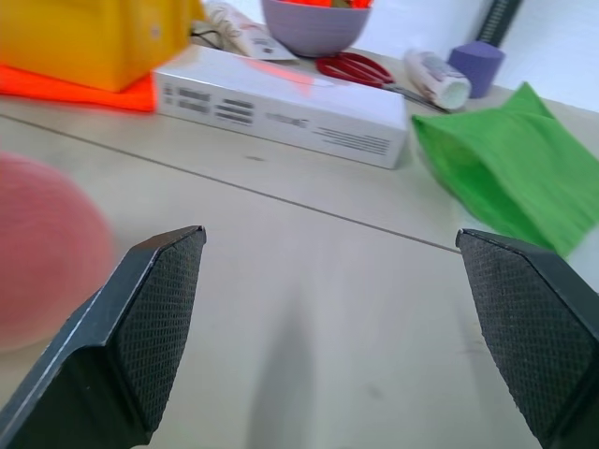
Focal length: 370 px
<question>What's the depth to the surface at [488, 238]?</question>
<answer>8.9 cm.</answer>
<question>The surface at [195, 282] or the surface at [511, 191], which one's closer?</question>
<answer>The surface at [195, 282].</answer>
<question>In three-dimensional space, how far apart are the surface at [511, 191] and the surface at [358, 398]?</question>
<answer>18.4 cm.</answer>
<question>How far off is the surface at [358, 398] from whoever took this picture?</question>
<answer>14.5 cm.</answer>
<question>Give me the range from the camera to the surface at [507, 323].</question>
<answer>7.7 cm.</answer>
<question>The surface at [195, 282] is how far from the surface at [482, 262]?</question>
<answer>7.2 cm.</answer>
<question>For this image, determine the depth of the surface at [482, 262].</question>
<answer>9.0 cm.</answer>
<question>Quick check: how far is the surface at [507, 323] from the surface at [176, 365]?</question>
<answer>7.1 cm.</answer>
